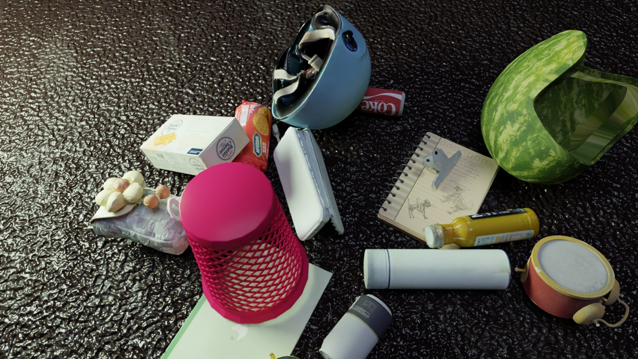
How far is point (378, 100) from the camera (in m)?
0.940
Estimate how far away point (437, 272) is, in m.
0.720
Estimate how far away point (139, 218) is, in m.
0.741
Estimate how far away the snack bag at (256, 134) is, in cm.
90.9
